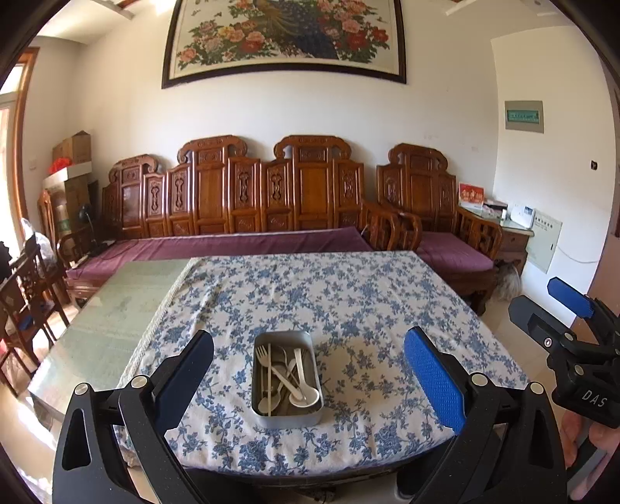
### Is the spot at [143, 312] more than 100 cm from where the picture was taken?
No

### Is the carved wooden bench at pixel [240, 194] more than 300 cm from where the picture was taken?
No

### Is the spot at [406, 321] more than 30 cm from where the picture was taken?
Yes

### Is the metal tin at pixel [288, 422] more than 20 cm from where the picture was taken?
Yes

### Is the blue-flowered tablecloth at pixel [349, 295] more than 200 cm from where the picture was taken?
No

